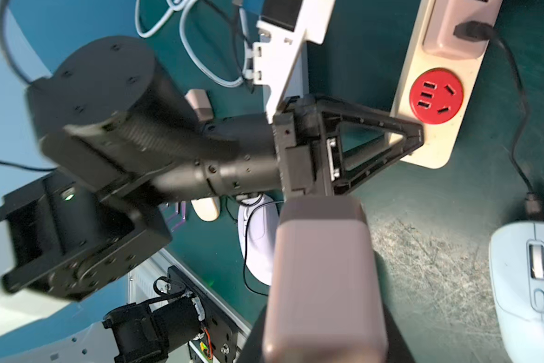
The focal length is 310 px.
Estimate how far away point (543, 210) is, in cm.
21.5
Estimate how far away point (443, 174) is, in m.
0.255
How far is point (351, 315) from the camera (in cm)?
6.8
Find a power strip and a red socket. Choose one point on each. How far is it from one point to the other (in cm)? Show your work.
Power strip: pixel (444, 142), depth ≈ 22.1 cm
Red socket: pixel (436, 97), depth ≈ 21.0 cm
Offset in the image plane ≈ 3.0 cm
Depth offset = 22.1 − 21.0 = 1.1 cm
Distance = √(offset in the image plane² + depth offset²) = √(3.0² + 1.1²) = 3.2 cm
